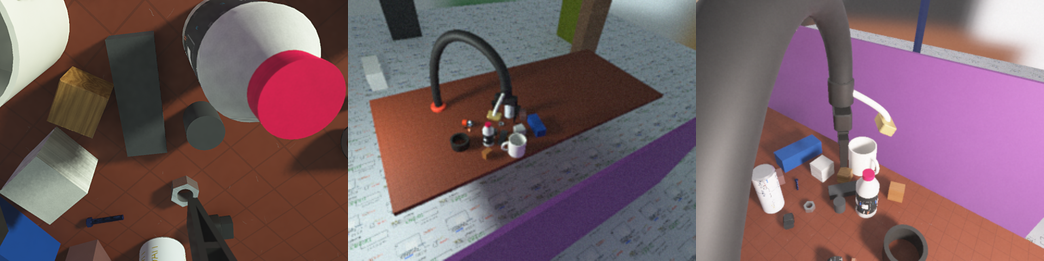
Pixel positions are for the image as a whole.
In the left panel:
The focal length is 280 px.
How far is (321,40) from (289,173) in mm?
131

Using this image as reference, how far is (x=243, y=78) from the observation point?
4.46 inches

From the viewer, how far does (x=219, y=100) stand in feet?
0.438

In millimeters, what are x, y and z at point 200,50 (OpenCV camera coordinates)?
(13, -39, 139)

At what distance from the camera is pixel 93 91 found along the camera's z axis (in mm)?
201

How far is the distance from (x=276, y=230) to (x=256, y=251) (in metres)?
0.039

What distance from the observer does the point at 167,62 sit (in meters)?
0.229

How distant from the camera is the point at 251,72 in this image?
110 mm

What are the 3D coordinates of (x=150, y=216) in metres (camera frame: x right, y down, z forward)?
(-0.026, 0.095, 0.306)

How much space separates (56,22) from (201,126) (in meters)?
0.127

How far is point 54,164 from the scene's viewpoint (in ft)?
0.707

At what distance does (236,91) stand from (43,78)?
0.577 feet

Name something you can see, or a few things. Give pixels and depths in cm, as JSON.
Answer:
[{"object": "cube", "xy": [80, 101], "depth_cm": 20.2}, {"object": "bolt", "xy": [103, 220], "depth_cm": 29.6}, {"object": "cylinder", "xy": [203, 126], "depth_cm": 22.3}, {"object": "block", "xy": [137, 91], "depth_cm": 21.9}, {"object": "bottle", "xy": [263, 65], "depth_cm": 10.3}, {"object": "nut", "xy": [182, 185], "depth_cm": 27.3}]

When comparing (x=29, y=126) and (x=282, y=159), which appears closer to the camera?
(x=29, y=126)

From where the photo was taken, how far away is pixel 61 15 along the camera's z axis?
0.193m

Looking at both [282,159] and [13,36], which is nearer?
[13,36]

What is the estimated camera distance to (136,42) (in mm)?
201
